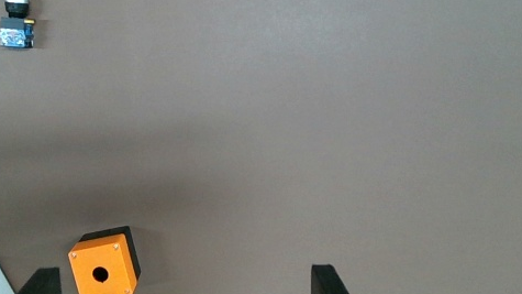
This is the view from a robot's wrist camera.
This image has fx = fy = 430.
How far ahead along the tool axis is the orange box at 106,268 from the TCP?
~38.7 centimetres
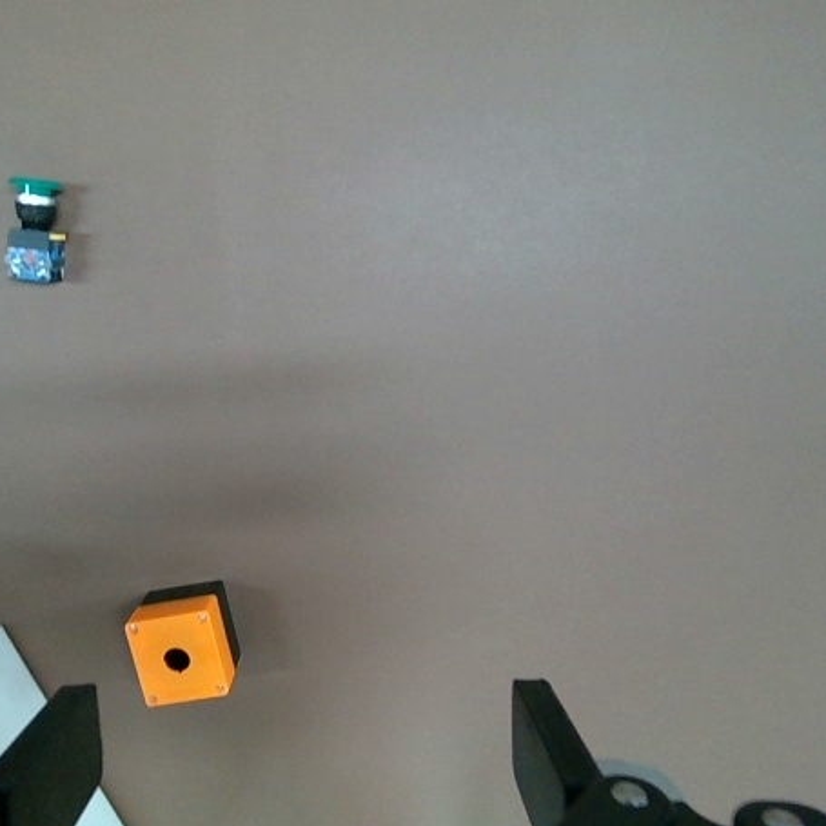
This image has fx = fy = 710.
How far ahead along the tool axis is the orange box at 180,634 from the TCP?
~40.0 centimetres
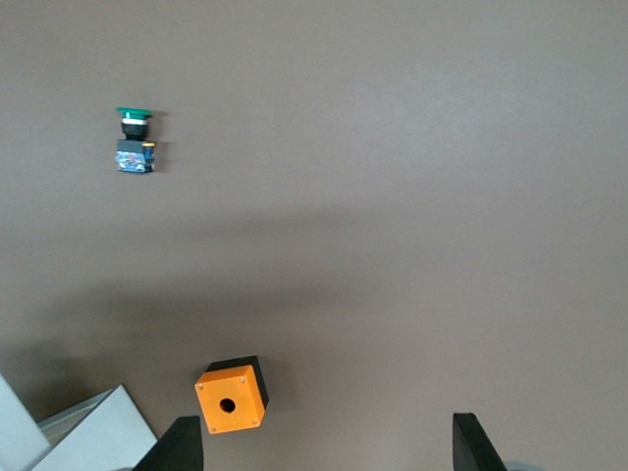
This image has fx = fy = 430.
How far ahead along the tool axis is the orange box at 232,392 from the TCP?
~39.0 centimetres
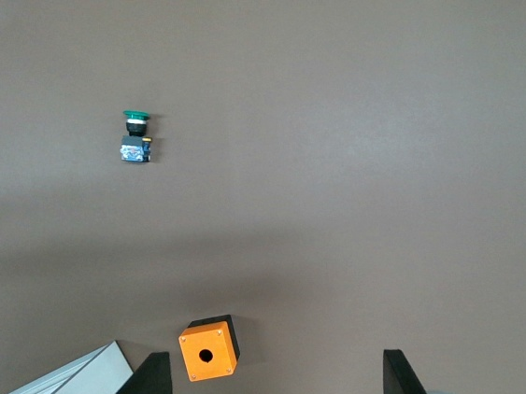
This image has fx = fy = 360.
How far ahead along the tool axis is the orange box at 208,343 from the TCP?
~38.7 centimetres
